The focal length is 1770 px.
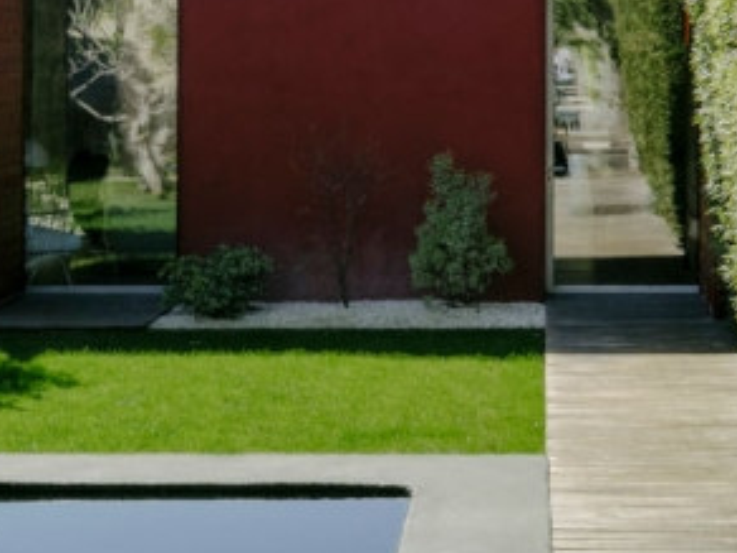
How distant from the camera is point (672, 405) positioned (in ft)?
30.4

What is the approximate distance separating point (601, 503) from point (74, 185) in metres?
8.54

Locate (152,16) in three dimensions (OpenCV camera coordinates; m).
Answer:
(-1.78, -2.14, 14.40)

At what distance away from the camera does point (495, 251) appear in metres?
13.4

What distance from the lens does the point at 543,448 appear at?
814cm

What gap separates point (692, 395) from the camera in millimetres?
9588

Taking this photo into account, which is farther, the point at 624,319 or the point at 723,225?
the point at 624,319

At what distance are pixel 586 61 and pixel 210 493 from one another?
8.06 meters

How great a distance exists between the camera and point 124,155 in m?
14.6

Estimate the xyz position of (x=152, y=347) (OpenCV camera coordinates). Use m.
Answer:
(-1.44, 0.47, 11.74)

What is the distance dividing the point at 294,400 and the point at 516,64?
517 centimetres

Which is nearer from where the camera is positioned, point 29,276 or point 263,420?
point 263,420

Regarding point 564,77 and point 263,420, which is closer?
point 263,420

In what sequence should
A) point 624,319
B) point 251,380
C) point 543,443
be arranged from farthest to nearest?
point 624,319 → point 251,380 → point 543,443

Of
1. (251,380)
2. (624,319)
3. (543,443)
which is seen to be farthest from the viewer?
(624,319)

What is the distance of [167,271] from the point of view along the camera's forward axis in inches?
535

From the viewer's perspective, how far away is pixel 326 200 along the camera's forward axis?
13992 mm

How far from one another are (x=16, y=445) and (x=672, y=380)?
388 centimetres

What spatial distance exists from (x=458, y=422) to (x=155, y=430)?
4.88 ft

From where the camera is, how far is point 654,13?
14333 millimetres

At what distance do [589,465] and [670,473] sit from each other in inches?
14.4

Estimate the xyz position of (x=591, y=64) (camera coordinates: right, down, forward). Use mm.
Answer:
(1820, -1729, 14407)

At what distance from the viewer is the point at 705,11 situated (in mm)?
11102
